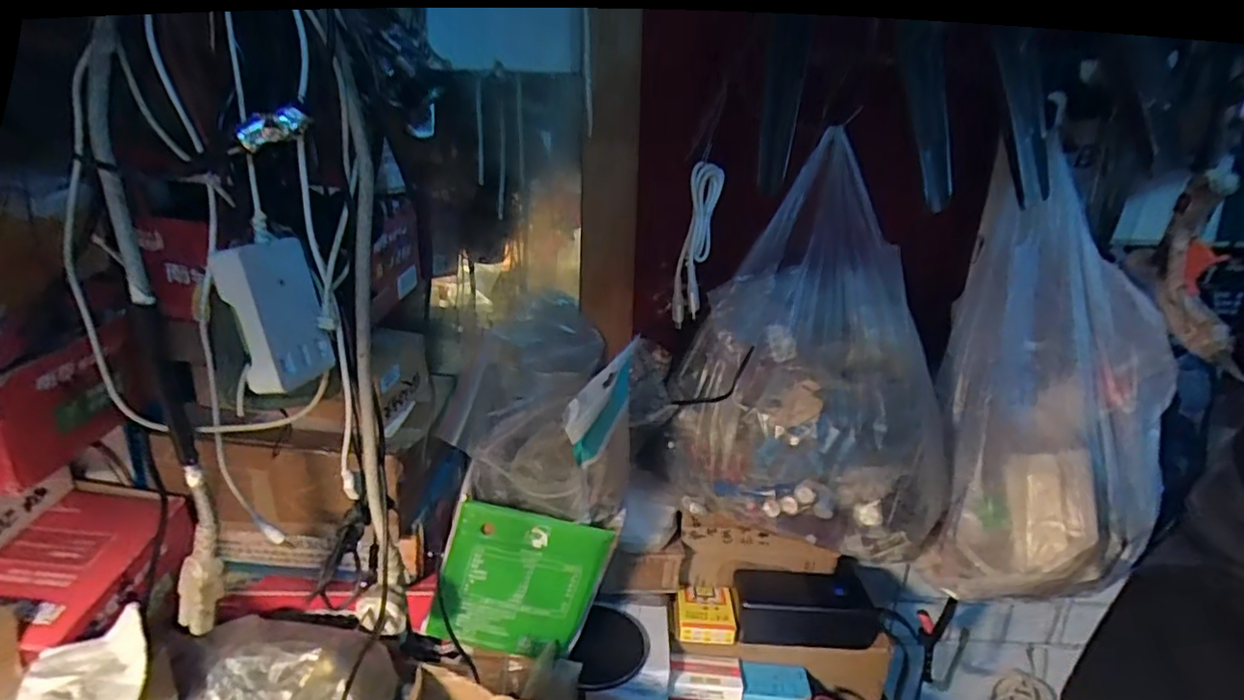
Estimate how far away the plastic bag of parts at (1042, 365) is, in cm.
51.5
